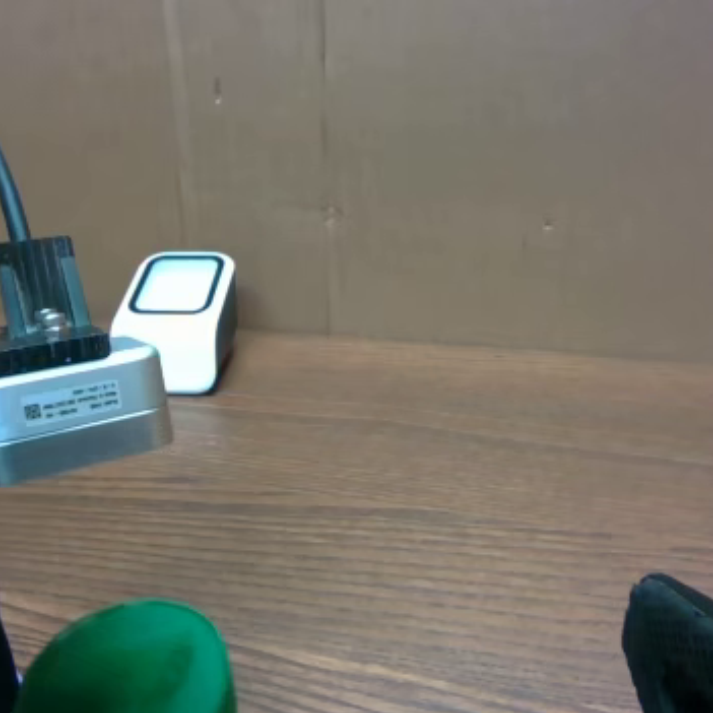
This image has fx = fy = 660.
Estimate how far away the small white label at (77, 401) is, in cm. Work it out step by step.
True size ≈ 2.0 cm
Edge pixels: (22, 412), (118, 394)
Size in pixels = √((118 - 22)² + (412 - 394)²) = 98 px
Depth = focal length · true size / size in pixels = 660 · 2.0 / 98 = 13.5 cm
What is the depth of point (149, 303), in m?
0.558
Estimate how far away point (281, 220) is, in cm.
62.5
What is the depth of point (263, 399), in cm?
54.1
